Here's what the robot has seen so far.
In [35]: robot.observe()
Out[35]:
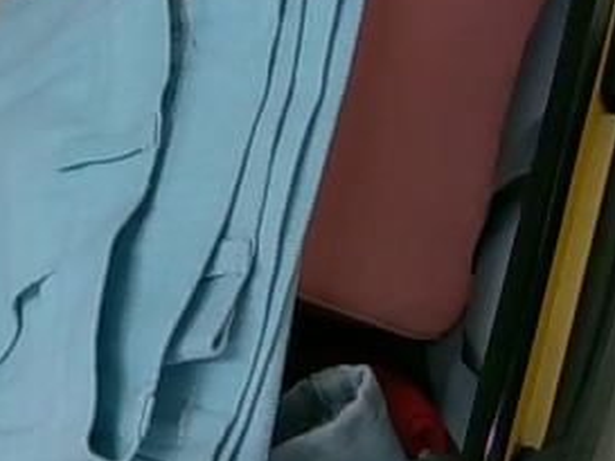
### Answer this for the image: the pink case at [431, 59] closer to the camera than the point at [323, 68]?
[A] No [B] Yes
A

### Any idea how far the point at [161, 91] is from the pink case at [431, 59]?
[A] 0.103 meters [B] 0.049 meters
A

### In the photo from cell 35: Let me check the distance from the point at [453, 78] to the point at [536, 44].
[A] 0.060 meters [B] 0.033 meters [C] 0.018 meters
A

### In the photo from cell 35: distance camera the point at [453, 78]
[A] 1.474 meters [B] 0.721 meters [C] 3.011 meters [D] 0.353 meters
D

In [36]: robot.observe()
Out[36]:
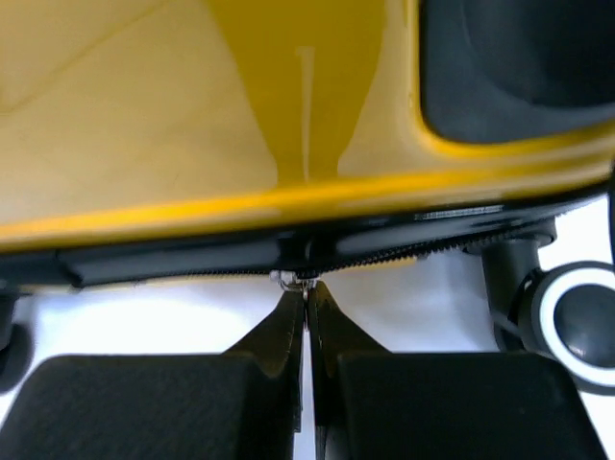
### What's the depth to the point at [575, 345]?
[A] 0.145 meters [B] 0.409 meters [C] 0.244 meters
A

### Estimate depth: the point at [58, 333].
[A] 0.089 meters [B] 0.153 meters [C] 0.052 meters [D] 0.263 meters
D

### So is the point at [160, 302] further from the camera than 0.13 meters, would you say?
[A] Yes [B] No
A

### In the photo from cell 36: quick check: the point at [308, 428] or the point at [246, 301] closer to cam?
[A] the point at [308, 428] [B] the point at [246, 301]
A

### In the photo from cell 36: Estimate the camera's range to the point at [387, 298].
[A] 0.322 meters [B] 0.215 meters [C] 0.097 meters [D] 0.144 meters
B

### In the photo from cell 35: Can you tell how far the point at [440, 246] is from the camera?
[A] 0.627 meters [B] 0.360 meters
B

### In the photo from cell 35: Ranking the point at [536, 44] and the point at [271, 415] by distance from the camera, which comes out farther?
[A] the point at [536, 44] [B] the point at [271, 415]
A

